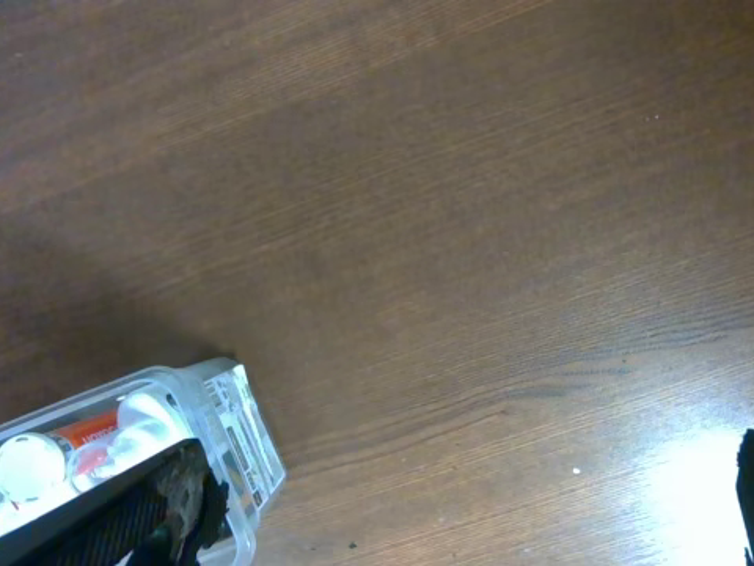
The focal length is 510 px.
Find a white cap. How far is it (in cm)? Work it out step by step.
Position in the image: (27, 466)
Endpoints: (9, 438), (45, 492)
Size in the image = √((45 - 9)² + (492 - 438)²) = 65 px
Physical size ≈ 3.2 cm
Distance = focal length · physical size / size in the image = 510 · 3.2 / 65 = 25.1 cm
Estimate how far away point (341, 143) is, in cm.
37.9
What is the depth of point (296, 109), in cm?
37.9
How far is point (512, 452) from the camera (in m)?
0.388
